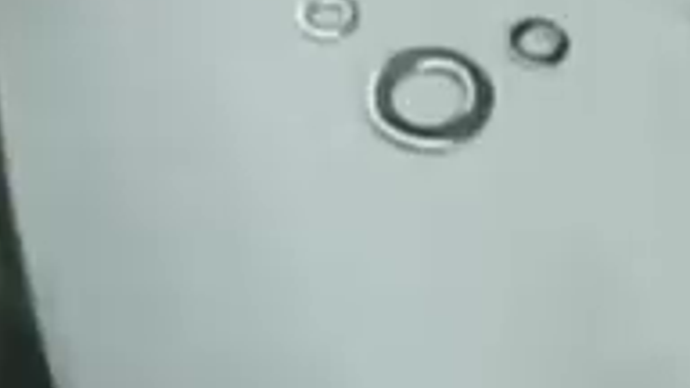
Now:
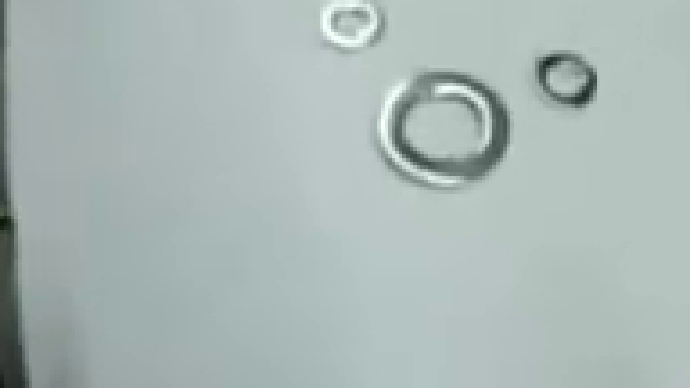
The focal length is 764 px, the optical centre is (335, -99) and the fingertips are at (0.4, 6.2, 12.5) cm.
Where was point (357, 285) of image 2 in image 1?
[363, 251]
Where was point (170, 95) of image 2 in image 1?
[159, 100]
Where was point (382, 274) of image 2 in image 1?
[386, 238]
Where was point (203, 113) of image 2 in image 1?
[192, 112]
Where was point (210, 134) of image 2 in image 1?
[201, 131]
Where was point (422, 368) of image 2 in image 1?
[438, 322]
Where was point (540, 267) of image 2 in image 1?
[539, 214]
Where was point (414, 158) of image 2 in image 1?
[402, 126]
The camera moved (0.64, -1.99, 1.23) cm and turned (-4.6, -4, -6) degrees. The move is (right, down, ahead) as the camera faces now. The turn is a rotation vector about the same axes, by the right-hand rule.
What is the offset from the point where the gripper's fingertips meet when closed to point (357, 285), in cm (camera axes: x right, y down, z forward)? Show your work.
In image 1: (363, 251)
Lens distortion: too large to triangulate
Depth ~ 16.9 cm
Right of the camera ~ 0.5 cm
Down from the camera ~ 9.3 cm
Offset = (right, down, depth) - fingertips = (0.5, 9.3, 16.9) - (0.4, 6.2, 12.5) = (0.1, 3.1, 4.4) cm
Between the fingers? no
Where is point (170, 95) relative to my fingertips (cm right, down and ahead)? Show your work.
In image 1: (159, 100)
Lens distortion: small
Corrected for the turn = (159, 100) rotated by (4.6, 4, 6) degrees = (201, 17)
Shift in y = 17 - 95 = -78 px
Pixels from centre = 17 - (-99) = 116 px
Depth = (focal length * move down - pixels from centre * move ahead) / shift = (764 * (-1.99) - 116 * 1.23) / (-78) = (-1520.36 - 142.68) / (-78) = -1663.04 / (-78) = 21.3 cm
Right of the camera ~ -4.8 cm
Down from the camera ~ 5.6 cm
Offset = (right, down, depth) - fingertips = (-4.8, 5.6, 21.3) - (0.4, 6.2, 12.5) = (-5.2, -0.6, 8.8) cm
Between the fingers? no
